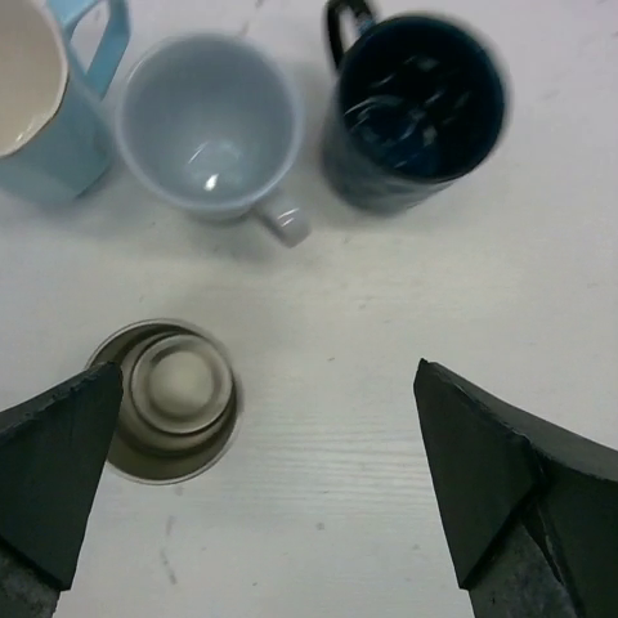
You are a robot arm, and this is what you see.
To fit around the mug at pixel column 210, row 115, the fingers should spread 3.3 inches.
